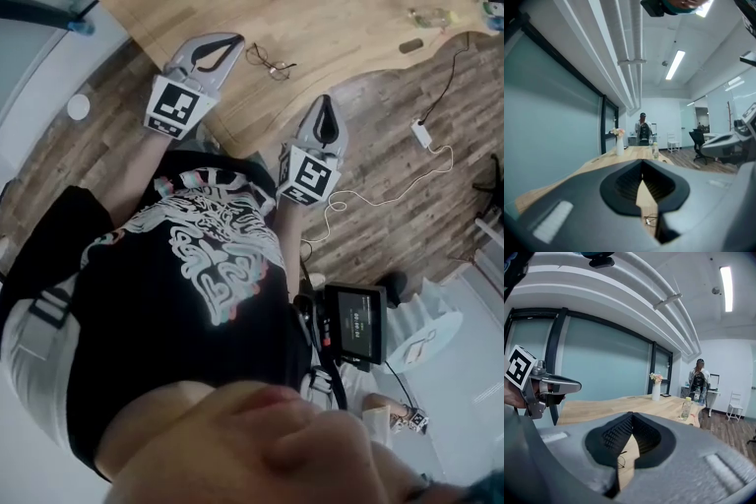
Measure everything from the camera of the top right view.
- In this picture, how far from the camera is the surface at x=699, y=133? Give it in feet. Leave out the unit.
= 4.6
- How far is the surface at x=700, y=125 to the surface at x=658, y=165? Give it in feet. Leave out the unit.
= 14.5
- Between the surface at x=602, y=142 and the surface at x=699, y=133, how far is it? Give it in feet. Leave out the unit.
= 7.6
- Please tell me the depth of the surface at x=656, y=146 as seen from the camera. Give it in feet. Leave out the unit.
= 2.2
